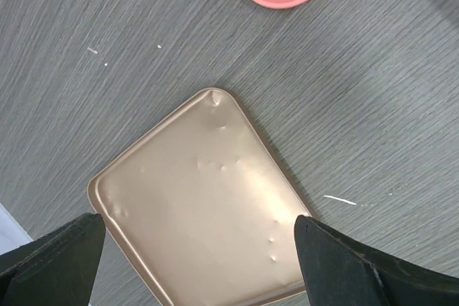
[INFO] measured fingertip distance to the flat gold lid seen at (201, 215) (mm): 156
